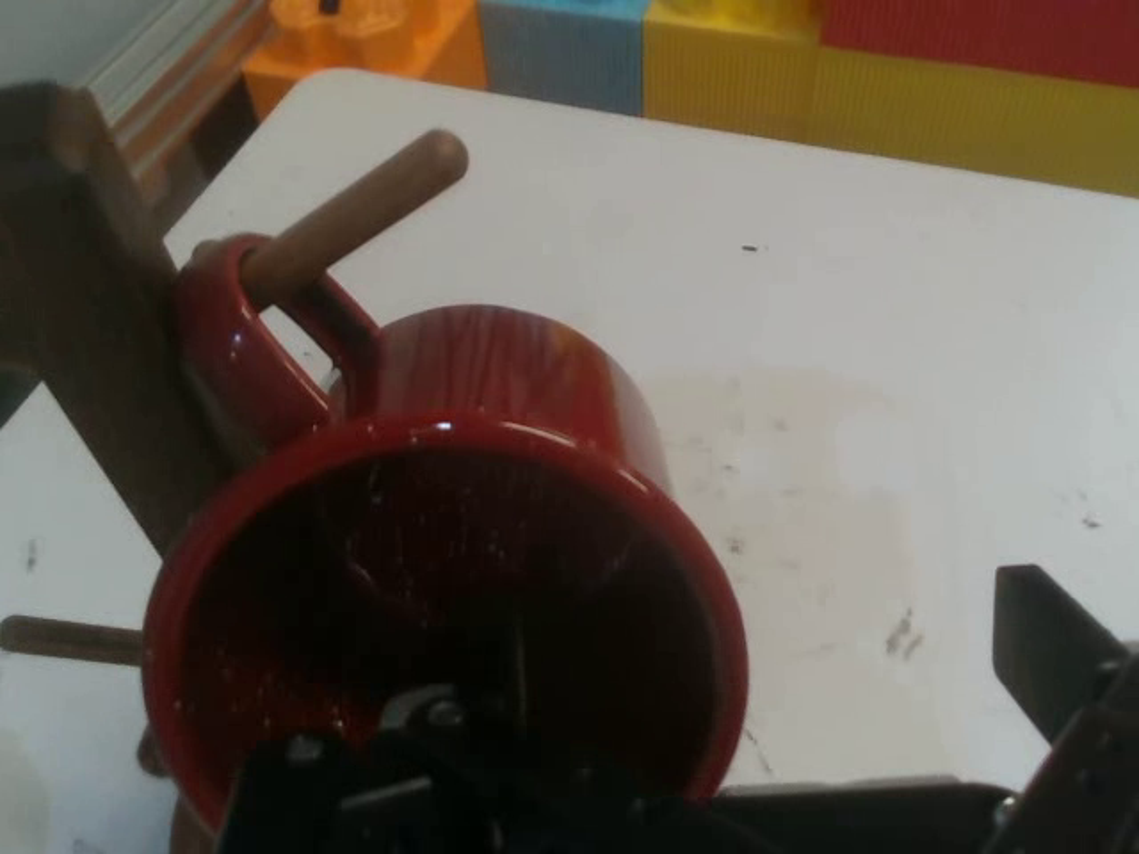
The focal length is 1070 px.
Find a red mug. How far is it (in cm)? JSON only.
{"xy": [314, 586], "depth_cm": 23.9}
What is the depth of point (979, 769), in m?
0.410
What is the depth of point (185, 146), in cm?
91.9
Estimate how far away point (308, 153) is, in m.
0.679
